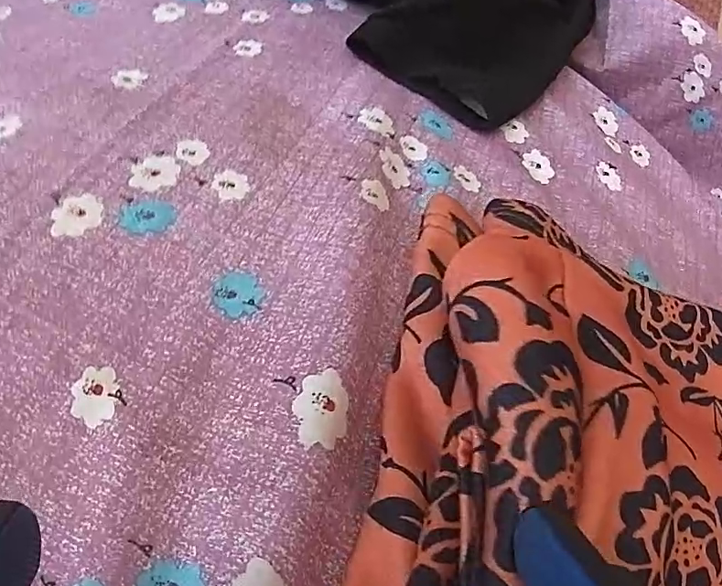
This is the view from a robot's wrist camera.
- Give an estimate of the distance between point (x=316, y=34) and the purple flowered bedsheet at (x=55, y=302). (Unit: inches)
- 10.9 inches
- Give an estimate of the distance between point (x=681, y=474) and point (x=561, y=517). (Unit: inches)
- 3.2 inches
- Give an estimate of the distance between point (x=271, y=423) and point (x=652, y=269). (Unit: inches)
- 10.6 inches
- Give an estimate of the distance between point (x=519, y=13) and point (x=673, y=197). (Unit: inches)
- 7.3 inches
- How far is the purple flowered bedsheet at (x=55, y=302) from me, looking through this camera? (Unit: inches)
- 7.3 inches
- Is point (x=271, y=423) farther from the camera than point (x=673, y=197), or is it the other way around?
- point (x=673, y=197)
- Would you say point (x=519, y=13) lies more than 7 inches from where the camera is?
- yes
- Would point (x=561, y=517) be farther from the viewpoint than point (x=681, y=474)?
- no
